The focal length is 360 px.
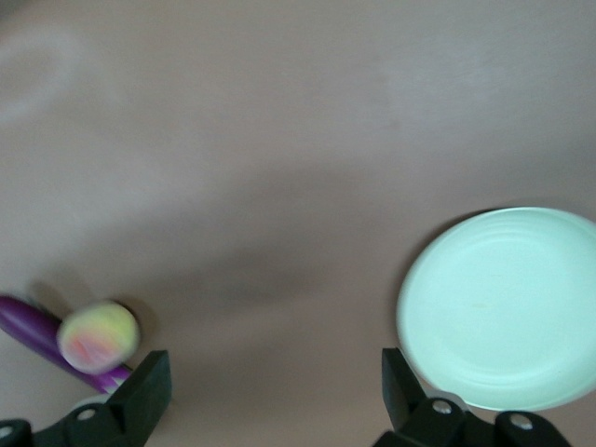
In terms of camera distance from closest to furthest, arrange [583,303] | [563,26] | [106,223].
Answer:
[563,26] → [583,303] → [106,223]

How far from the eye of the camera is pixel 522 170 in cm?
35.7

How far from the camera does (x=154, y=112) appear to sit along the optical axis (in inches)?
15.32

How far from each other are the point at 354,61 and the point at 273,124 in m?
0.101

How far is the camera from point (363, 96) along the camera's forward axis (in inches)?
14.16

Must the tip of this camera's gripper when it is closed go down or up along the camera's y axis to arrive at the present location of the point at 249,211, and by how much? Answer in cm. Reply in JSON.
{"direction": "up", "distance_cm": 7.4}

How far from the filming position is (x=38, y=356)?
0.484m

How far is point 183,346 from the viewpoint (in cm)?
45.1

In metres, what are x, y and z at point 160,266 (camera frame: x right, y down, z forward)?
(-0.167, 0.050, 0.431)

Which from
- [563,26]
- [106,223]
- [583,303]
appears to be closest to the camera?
[563,26]

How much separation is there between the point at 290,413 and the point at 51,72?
1.592 feet

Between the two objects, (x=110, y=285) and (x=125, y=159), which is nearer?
(x=125, y=159)

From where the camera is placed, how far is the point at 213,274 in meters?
0.424

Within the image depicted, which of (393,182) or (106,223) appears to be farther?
(106,223)

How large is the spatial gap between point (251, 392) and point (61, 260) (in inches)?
11.42

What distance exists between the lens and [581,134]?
0.343 meters

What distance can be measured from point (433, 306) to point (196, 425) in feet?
1.126

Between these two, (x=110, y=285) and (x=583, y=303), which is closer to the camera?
(x=583, y=303)

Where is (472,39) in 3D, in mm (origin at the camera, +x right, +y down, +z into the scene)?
(163, -175, 336)

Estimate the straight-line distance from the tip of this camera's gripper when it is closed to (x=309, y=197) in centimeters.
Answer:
24.4

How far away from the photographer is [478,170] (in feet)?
1.187

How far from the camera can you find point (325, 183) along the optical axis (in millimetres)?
384

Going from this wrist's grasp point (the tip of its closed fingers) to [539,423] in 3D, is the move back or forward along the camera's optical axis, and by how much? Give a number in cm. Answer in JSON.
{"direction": "back", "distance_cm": 7.0}

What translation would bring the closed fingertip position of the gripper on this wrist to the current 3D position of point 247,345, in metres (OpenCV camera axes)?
(-0.054, 0.087, 0.275)

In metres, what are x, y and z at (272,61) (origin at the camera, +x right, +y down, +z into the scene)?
(-0.028, -0.165, 0.363)

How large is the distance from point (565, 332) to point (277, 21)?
44.0cm

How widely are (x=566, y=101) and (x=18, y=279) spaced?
0.657 metres
